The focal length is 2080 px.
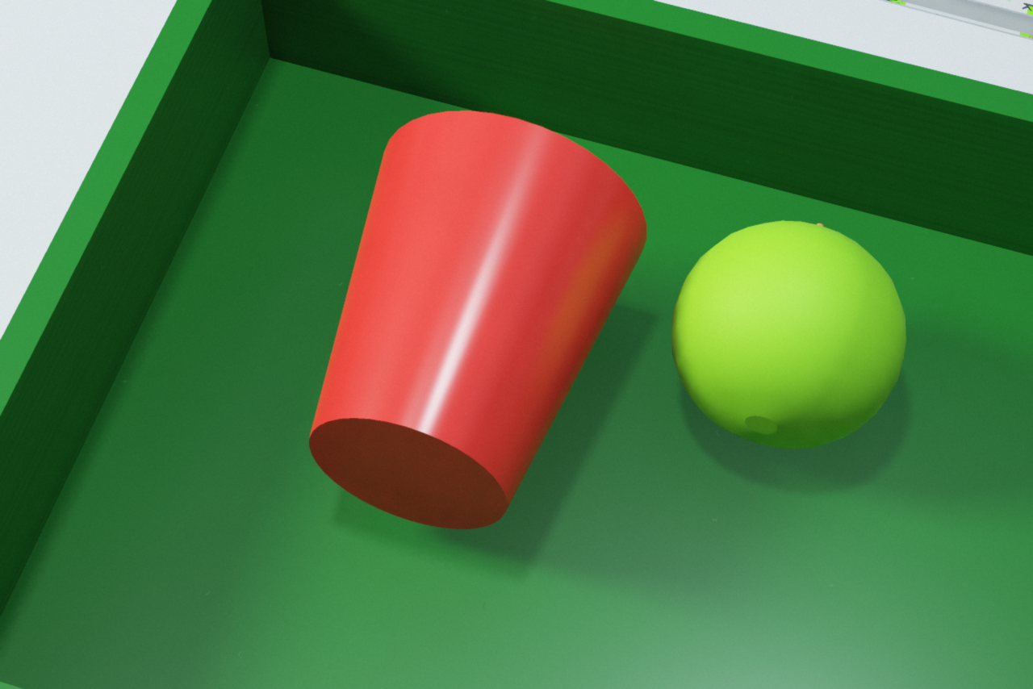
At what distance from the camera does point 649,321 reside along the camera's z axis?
28.31 inches

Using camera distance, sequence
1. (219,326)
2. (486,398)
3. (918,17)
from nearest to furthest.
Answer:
(486,398)
(219,326)
(918,17)

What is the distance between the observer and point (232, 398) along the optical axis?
2.306 feet

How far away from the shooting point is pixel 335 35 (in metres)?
0.752

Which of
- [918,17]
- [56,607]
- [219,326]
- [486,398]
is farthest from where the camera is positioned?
[918,17]

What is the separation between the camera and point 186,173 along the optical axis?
0.721 m

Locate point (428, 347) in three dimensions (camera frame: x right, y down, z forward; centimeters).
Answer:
(-2.6, 0.1, 61.9)

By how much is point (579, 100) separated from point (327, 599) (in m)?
0.202

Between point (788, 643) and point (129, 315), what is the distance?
24.5 cm

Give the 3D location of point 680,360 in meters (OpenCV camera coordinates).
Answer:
(0.052, 0.005, 0.663)

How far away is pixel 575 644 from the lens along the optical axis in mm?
658

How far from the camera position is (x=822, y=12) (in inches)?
31.22

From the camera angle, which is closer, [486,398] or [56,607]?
[486,398]

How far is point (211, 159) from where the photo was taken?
0.743m

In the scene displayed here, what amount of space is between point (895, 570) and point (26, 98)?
1.178 ft

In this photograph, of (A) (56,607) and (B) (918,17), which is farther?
(B) (918,17)

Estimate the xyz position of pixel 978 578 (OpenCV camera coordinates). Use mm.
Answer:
(149, 75, 670)

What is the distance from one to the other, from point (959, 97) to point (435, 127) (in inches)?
6.77

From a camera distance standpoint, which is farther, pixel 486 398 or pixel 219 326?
pixel 219 326

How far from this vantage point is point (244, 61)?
749 millimetres

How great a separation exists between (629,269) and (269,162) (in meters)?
0.154

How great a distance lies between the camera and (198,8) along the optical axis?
2.285 feet

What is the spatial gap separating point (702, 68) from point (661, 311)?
0.277ft
